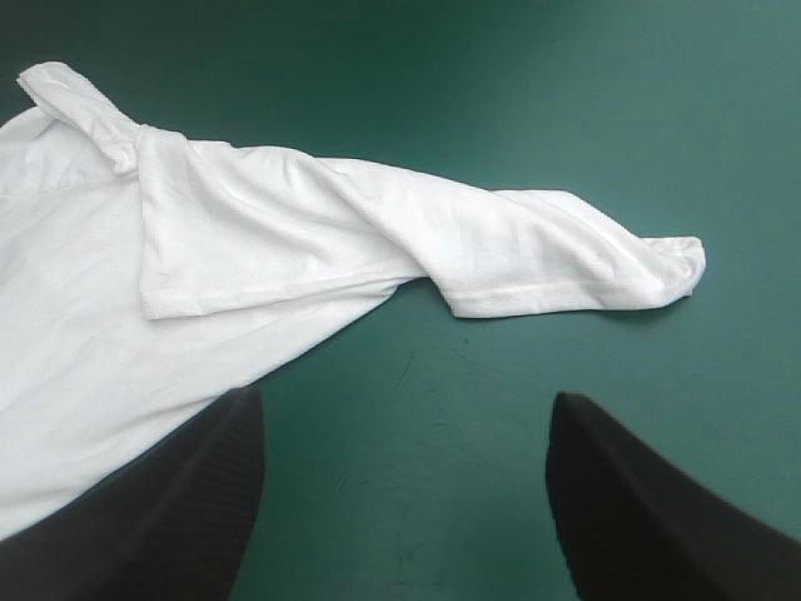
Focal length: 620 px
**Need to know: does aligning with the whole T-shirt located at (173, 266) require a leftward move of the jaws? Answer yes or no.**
yes

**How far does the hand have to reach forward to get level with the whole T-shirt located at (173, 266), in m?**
0.316 meters

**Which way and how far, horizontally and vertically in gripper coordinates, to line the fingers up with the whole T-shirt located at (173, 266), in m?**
0.165 meters to the left, 0.081 meters down

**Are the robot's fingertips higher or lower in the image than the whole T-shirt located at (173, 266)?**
lower

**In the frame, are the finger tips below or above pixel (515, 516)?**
above

